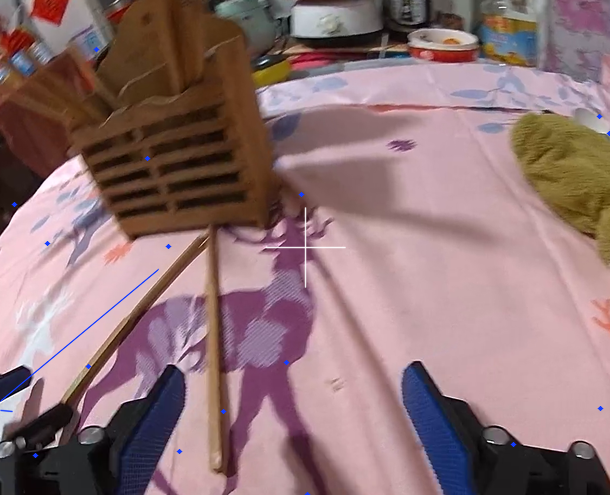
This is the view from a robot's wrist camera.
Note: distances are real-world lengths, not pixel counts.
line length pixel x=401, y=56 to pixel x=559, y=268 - 69 cm.
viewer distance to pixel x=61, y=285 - 25 cm.
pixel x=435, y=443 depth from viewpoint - 8 cm.
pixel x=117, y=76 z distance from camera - 23 cm.
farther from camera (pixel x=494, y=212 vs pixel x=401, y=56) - Pixel x=401, y=56.
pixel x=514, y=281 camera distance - 17 cm.
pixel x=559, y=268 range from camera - 17 cm.
